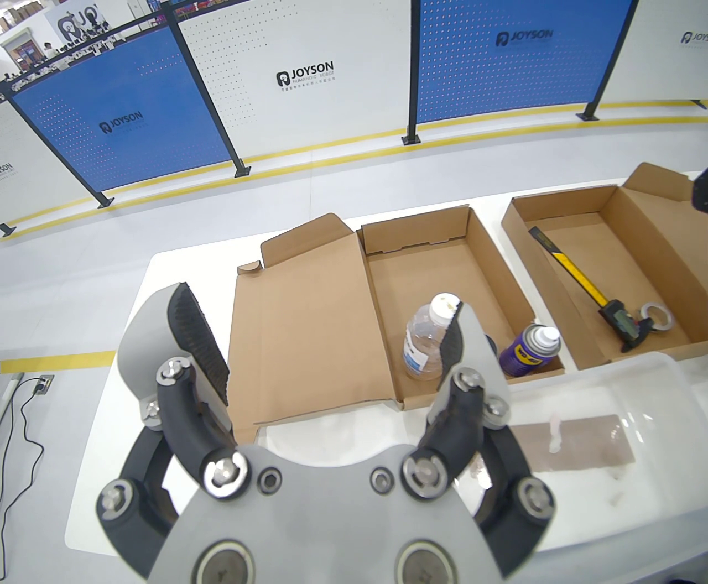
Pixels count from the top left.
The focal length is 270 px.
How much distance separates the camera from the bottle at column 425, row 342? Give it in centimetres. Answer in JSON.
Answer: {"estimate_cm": 30.5}
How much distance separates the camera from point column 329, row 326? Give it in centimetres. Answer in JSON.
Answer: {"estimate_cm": 42.5}
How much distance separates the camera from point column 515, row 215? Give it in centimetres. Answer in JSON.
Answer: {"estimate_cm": 46.8}
